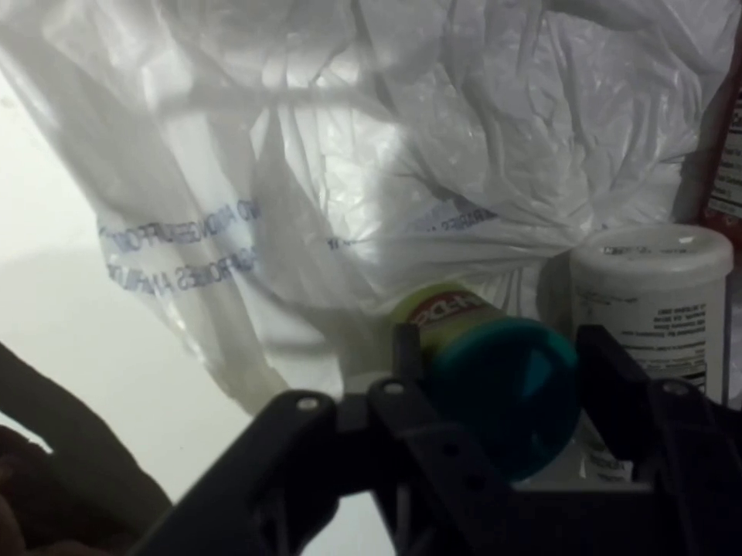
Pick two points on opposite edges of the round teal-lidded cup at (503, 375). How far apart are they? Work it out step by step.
Actual size ≈ 6.5 cm
Edges: (417, 292), (569, 440)
Size in pixels = √((569 − 417)² + (440 − 292)²) = 212 px
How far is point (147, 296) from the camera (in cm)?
14.4
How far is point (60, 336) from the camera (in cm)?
20.8
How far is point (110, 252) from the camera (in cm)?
14.4
